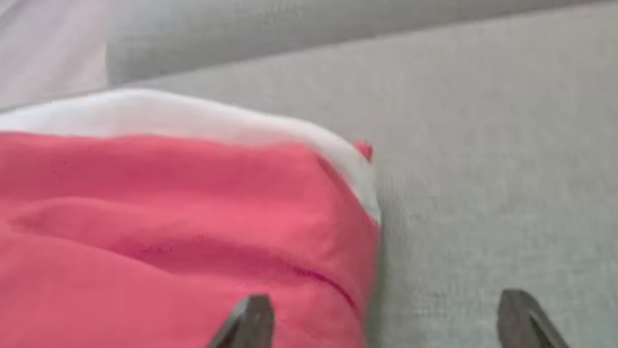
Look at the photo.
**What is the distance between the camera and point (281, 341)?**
12.4 centimeters.

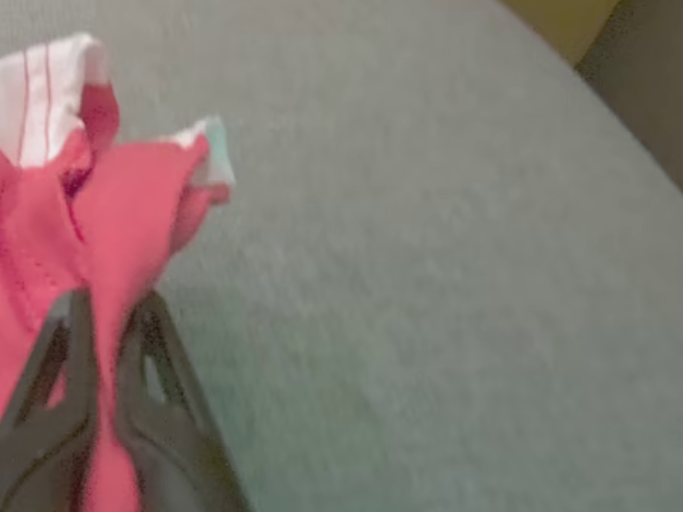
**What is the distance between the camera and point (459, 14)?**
33.6 centimeters.

